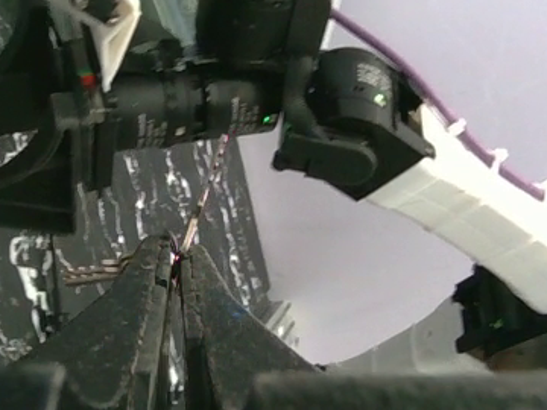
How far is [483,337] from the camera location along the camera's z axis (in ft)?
1.74

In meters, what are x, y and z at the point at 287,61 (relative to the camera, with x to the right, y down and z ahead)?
(0.007, -0.078, 0.358)

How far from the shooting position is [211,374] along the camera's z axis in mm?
76

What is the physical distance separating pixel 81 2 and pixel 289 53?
11.8 centimetres

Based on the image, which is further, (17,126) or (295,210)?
(295,210)

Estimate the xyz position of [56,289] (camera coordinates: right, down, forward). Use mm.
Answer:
(-166, 65, 490)

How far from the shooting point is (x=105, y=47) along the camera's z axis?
1.030 feet

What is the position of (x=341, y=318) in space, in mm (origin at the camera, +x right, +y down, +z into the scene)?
(98, 170, 1026)

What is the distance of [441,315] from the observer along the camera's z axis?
1.931ft

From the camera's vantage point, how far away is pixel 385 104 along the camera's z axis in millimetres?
384

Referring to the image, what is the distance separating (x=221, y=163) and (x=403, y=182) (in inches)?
19.62

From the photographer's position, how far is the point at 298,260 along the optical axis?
1012 millimetres

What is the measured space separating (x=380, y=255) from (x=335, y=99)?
0.63 m

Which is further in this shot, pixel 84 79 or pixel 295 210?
pixel 295 210

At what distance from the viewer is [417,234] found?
3.148ft

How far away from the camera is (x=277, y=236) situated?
100.7 cm

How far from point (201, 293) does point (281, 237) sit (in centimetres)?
90.0

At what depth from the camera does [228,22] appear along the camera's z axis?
33.0 cm

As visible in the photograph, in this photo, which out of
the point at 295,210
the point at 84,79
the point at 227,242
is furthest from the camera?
the point at 295,210

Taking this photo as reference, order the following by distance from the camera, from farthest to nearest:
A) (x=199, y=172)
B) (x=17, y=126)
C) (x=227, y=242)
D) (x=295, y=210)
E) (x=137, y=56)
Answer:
(x=295, y=210) → (x=227, y=242) → (x=199, y=172) → (x=17, y=126) → (x=137, y=56)

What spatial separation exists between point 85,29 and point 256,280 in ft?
2.15

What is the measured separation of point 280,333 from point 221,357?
936 mm
